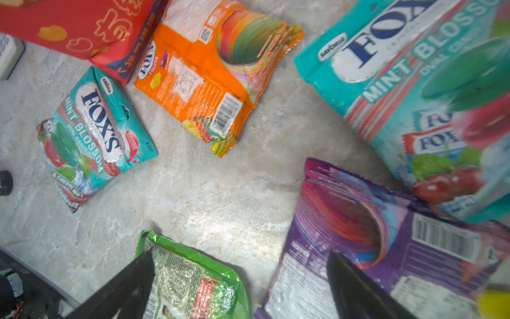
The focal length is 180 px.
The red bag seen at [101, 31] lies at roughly 6.2 inches from the camera.
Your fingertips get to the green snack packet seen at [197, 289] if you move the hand 1.8 inches to the left, 4.5 inches down and 2.0 inches forward.
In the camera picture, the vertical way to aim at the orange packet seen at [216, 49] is up.
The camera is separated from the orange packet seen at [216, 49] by 6.2 inches.
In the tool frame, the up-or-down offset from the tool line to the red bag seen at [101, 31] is 4.4 inches up.
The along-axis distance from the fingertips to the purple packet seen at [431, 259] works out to 0.5 inches.
